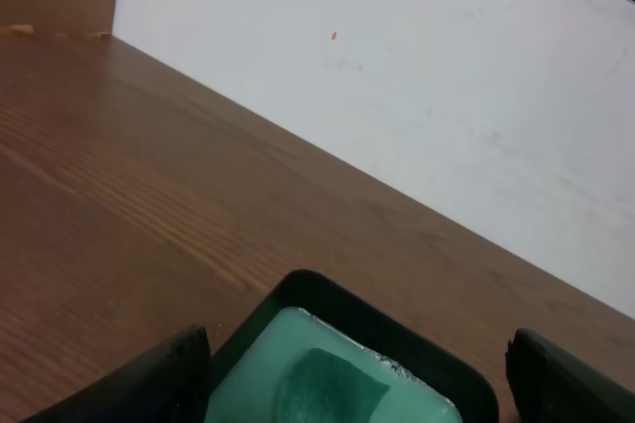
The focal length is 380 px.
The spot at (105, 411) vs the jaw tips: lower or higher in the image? lower
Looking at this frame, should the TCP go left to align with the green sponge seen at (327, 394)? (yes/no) yes
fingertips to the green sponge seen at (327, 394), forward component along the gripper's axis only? approx. 9.4cm
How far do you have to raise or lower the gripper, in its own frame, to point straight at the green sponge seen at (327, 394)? down 13.6cm
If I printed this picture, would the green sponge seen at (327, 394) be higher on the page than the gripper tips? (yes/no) no
